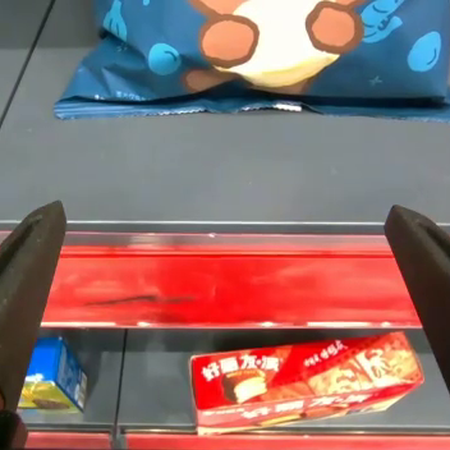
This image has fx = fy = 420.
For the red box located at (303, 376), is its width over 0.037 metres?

Yes.

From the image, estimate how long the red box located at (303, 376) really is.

0.237 metres.

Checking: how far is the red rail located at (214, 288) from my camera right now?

0.177 metres.

